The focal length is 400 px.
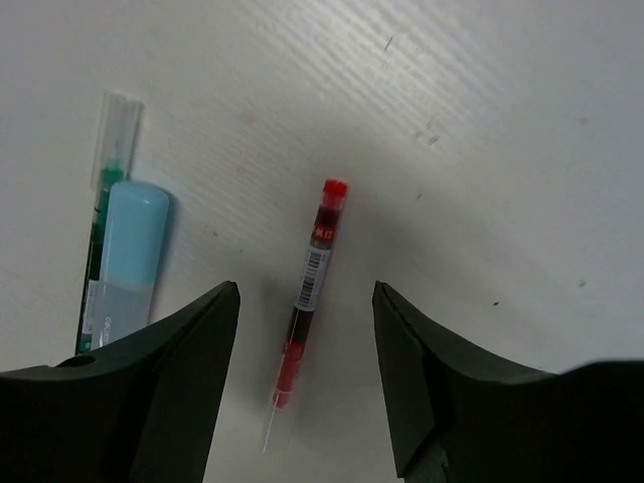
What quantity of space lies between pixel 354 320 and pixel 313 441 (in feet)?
0.244

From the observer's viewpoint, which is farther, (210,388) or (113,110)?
(113,110)

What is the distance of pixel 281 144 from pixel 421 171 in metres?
0.059

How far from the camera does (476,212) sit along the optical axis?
0.164 metres

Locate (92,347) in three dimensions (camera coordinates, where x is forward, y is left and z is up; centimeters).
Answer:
(19.0, 11.2, -4.9)

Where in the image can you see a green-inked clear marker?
(104, 192)

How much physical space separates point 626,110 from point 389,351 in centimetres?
13.1

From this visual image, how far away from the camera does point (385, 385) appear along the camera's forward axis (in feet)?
0.404

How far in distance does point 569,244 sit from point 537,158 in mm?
39

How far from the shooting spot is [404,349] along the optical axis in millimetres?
97

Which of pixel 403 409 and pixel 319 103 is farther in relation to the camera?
pixel 319 103

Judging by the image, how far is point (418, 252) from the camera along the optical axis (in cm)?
17.1

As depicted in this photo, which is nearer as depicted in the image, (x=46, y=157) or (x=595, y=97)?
(x=595, y=97)

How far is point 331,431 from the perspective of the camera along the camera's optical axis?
203 millimetres

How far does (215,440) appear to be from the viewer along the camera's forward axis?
21.2 centimetres

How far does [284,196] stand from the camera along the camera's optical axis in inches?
6.67

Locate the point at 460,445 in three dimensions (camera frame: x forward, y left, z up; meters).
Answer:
(0.063, -0.022, -0.032)

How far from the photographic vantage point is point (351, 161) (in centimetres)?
16.3
